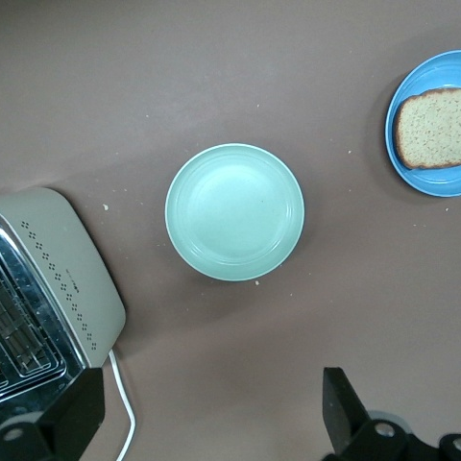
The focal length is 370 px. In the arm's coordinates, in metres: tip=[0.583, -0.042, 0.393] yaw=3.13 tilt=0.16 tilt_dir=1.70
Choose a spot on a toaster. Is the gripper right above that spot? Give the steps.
Toaster: at (18, 258)
Where the gripper would land: (224, 210)
Gap right in the picture ≈ -0.208 m
Gap up in the picture ≈ -0.010 m
Picture right, in the arm's axes = (cos(yaw), sin(yaw)) = (cos(3.13), sin(3.13)) = (-1.000, 0.012)
Picture up, in the arm's axes = (-sin(yaw), cos(yaw)) = (-0.012, -1.000)
Move = gap right × picture right + gap up × picture up = -0.208 × (-1.000, 0.012) + (-0.010) × (-0.012, -1.000) = (0.208, 0.008) m
New position = tip + move = (0.583, -0.042) + (0.208, 0.008) = (0.791, -0.034) m
Distance to move = √(0.208² + 0.008²) = 0.208 m
Lined up (within 0.02 m)? 0.208 ≥ 0.02, so no
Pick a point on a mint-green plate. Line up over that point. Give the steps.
Mint-green plate: at (233, 206)
Where the gripper would land: (224, 210)
Gap right in the picture ≈ 0.014 m
Gap up in the picture ≈ 0.006 m
Picture right, in the arm's axes = (cos(yaw), sin(yaw)) = (cos(3.13), sin(3.13)) = (-1.000, 0.012)
Picture up, in the arm's axes = (-sin(yaw), cos(yaw)) = (-0.012, -1.000)
Move = gap right × picture right + gap up × picture up = 0.014 × (-1.000, 0.012) + 0.006 × (-0.012, -1.000) = (-0.014, -0.006) m
New position = tip + move = (0.583, -0.042) + (-0.014, -0.006) = (0.569, -0.048) m
Distance to move = √((-0.014)² + (-0.006)²) = 0.015 m
Lined up before the move (within 0.02 m)? 0.015 < 0.02, so yes
